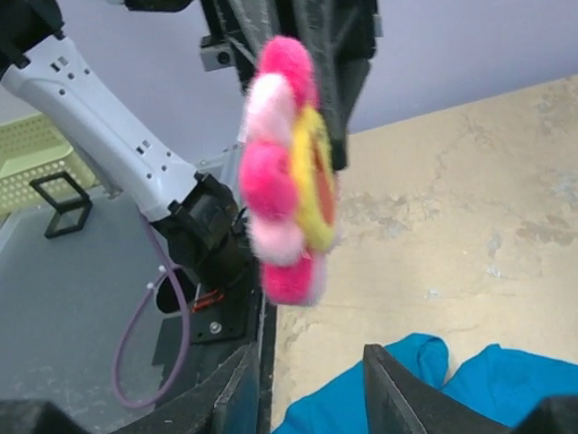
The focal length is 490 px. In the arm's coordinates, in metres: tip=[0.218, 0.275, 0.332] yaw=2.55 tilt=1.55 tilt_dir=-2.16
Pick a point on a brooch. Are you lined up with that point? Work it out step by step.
Brooch: pixel (283, 170)
Where the gripper would land if lowered vertically: (311, 348)
Error right in the picture ≈ 0.013 m (measured in the arm's xy plane; from this camera angle, the point appears left of the landing spot)
Error up in the picture ≈ 0.004 m
Picture right, in the arm's axes = (cos(yaw), sin(yaw)) = (cos(2.55), sin(2.55)) = (-0.830, 0.558)
Picture up, in the arm's axes = (-sin(yaw), cos(yaw)) = (-0.558, -0.830)
Move = error right × picture right + error up × picture up = 0.013 × (-0.830, 0.558) + 0.004 × (-0.558, -0.830) = (-0.013, 0.004) m
New position = tip + move = (0.218, 0.275) + (-0.013, 0.004) = (0.205, 0.279) m
Distance to move = √((-0.013)² + 0.004²) = 0.014 m
Lined up (within 0.02 m)? 0.014 < 0.02, so yes
